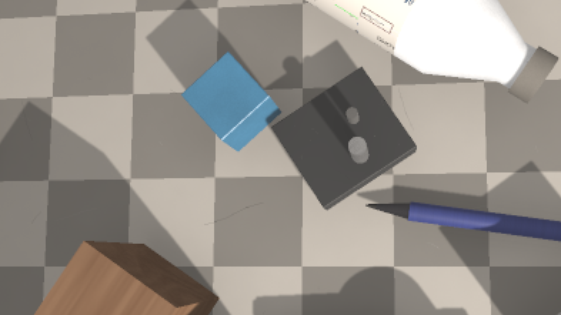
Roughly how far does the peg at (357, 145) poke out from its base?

3.0 centimeters

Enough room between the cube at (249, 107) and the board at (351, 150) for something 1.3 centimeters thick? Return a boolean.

false

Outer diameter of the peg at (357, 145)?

1.0 centimeters

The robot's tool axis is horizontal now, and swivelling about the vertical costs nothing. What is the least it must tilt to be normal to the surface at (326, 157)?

90 deg

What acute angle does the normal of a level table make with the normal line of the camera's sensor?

15 deg

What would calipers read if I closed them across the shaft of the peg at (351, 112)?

0.7 centimeters

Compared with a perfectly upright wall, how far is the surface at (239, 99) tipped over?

90 deg

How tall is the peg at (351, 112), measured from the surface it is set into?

1.4 centimeters

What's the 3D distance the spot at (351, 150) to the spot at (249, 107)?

6.8 centimeters

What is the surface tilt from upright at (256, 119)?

1 deg

